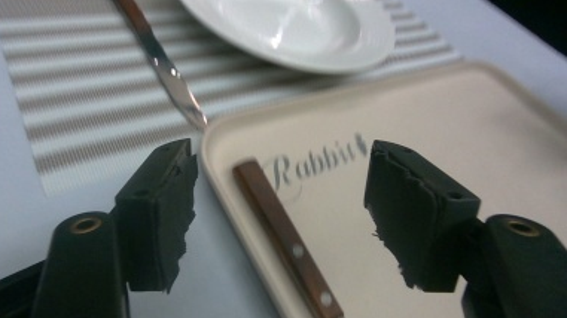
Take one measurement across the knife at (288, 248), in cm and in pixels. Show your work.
Actual span ≈ 1.6 cm
Edges: (279, 254), (303, 241)
Apparent span = √((303 - 279)² + (254 - 241)²) = 27 px
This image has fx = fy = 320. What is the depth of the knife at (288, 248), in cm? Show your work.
Depth = focal length · actual span / apparent span = 320 · 1.6 / 27 = 19.0 cm
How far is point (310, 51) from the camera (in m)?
0.295
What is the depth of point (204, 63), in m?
0.258
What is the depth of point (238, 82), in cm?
25.5
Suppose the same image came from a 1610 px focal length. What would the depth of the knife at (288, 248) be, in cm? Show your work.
Depth = focal length · actual span / apparent span = 1610 · 1.6 / 27 = 95.4 cm
